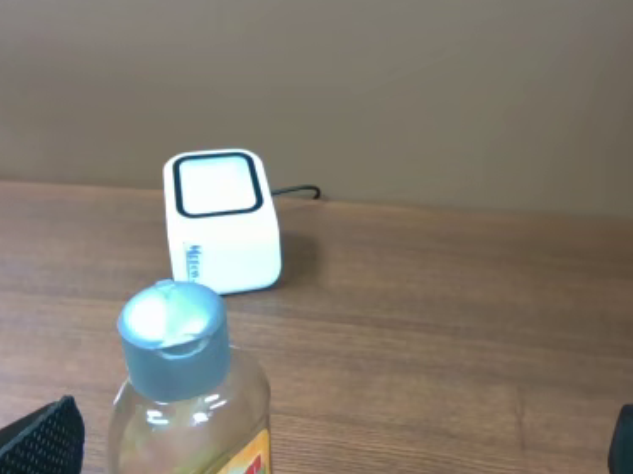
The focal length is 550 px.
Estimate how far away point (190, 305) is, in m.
0.162
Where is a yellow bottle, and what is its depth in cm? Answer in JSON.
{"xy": [188, 435], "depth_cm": 16.3}
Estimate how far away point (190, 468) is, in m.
0.164
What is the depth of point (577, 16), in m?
0.511
